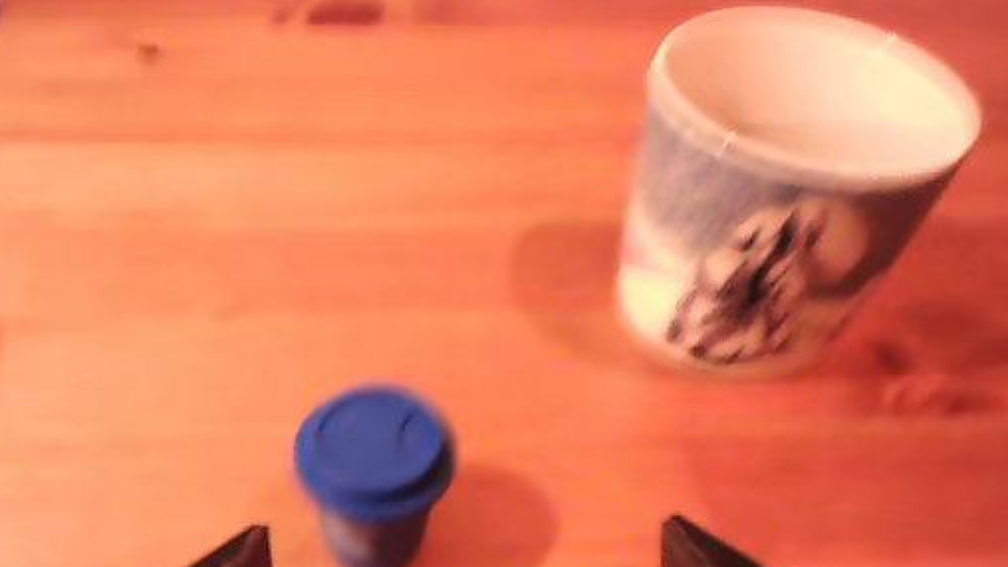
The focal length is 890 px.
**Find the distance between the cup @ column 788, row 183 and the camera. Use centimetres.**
about 21.8 centimetres

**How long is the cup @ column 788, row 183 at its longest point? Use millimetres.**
about 106 millimetres

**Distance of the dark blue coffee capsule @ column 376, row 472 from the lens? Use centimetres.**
about 17.6 centimetres

